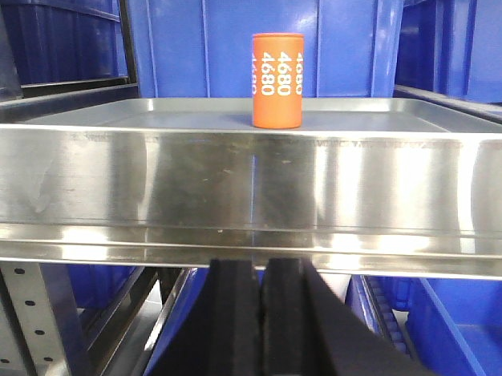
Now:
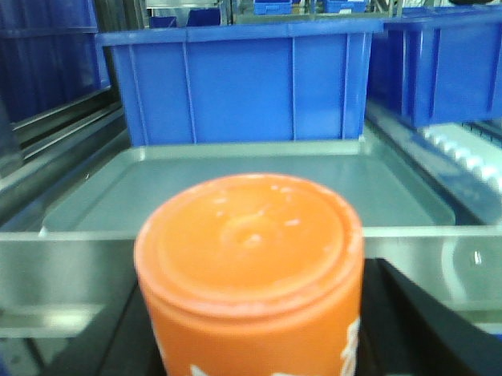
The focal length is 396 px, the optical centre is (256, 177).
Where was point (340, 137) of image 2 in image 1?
[368, 95]
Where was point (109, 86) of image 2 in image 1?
[126, 76]
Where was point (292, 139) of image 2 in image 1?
[314, 96]
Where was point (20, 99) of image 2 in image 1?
[33, 68]
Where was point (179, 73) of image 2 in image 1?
[195, 16]
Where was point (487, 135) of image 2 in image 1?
out of view
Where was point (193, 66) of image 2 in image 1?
[211, 9]
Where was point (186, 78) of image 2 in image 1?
[203, 22]
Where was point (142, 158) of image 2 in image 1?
[149, 108]
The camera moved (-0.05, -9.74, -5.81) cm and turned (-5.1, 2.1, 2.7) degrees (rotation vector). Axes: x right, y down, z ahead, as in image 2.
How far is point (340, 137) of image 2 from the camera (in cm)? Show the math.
In image 1: (368, 95)
Lens distortion: small
With the camera's turn undone = (368, 95) rotated by (5.1, -2.1, -2.7) degrees = (350, 53)
Parallax in y = 53 − 137 = -84 px
Pixels from centre = 53 − 177 = -124 px
Depth = (focal length × move down − pixels from centre × move ahead) ÷ parallax = (396 × (-9.74) − (-124) × (-5.81)) ÷ (-84) = (-3857.04 − 720.44) ÷ (-84) = -4577.48 ÷ (-84) = 54.5 cm
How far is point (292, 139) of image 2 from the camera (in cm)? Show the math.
In image 1: (314, 96)
Lens distortion: small
With the camera's turn undone = (314, 96) rotated by (5.1, -2.1, -2.7) degrees = (296, 57)
Parallax in y = 57 − 139 = -82 px
Pixels from centre = 57 − 177 = -120 px
Depth = (focal length × move down − pixels from centre × move ahead) ÷ parallax = (396 × (-9.74) − (-120) × (-5.81)) ÷ (-82) = (-3857.04 − 697.2) ÷ (-82) = -4554.24 ÷ (-82) = 55.5 cm
